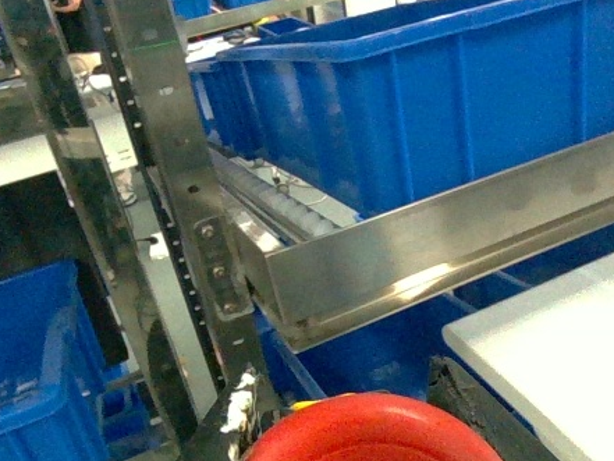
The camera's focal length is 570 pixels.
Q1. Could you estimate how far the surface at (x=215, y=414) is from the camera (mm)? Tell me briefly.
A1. The estimated depth of the surface at (x=215, y=414) from the camera is 72 mm.

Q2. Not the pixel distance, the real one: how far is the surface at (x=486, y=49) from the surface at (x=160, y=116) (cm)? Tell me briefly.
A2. Taking depth into account, the surface at (x=486, y=49) and the surface at (x=160, y=116) are 30.3 cm apart.

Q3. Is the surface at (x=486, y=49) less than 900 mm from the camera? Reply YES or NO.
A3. YES

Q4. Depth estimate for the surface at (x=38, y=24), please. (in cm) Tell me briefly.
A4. The surface at (x=38, y=24) sits 43.4 cm from the camera.

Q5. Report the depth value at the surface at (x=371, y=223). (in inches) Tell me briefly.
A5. Looking through the camera, the surface at (x=371, y=223) is about 19.9 in away.

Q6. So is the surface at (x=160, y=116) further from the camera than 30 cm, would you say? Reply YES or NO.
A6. YES

